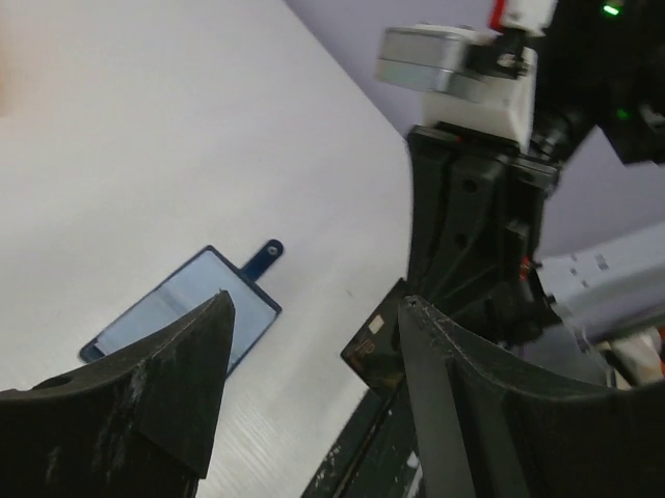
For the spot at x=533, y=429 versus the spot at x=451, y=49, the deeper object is the spot at x=451, y=49.
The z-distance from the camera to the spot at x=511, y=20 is 16 cm.
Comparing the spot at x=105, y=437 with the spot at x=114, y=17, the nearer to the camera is the spot at x=105, y=437.
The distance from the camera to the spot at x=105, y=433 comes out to 7 cm.
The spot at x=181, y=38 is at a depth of 55 cm.
